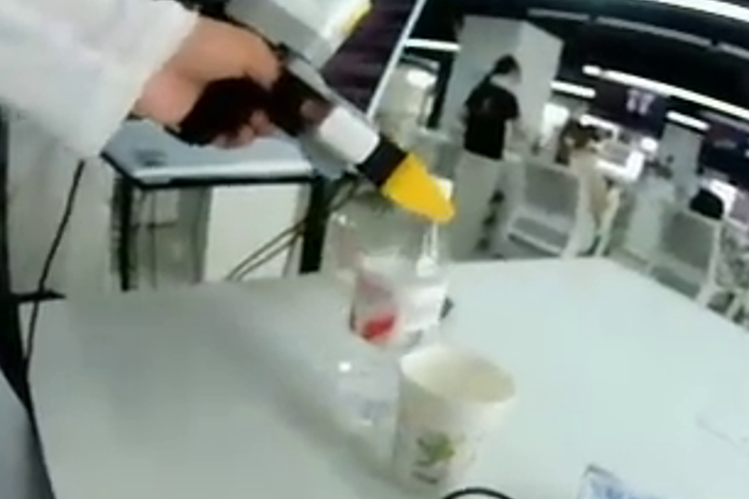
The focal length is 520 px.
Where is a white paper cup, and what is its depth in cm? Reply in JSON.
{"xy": [476, 404], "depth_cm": 28.6}
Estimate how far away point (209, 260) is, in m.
1.969
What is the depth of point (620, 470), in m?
0.388
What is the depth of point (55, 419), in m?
0.304
